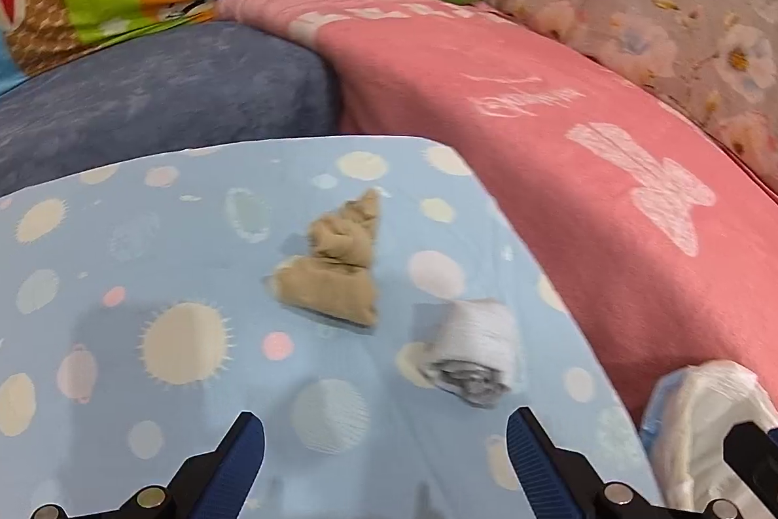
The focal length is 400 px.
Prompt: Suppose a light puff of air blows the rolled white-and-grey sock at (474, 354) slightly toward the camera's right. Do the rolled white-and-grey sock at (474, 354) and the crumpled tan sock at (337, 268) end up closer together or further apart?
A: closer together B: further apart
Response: B

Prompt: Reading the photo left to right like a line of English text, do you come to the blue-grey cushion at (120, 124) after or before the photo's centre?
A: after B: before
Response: B

